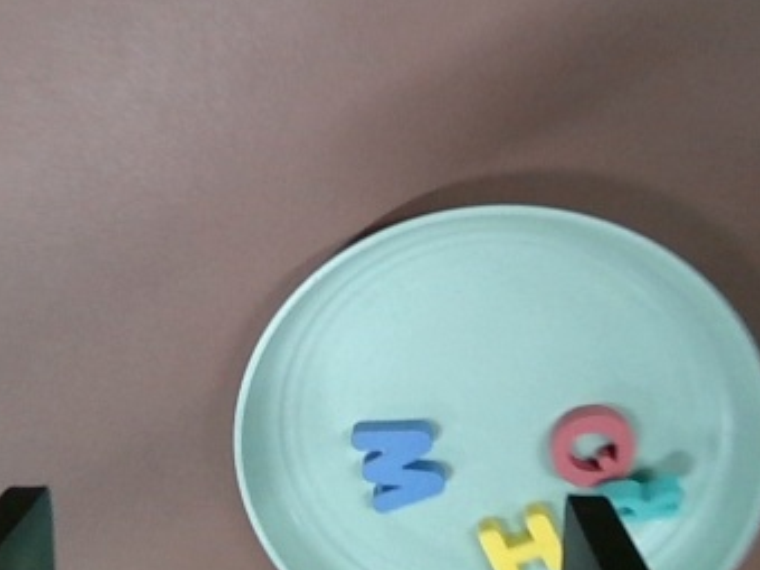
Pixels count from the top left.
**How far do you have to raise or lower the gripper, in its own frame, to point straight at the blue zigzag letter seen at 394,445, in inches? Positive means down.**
1.8

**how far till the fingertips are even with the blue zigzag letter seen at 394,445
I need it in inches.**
6.9

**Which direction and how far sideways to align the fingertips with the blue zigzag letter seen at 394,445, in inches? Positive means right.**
0.9

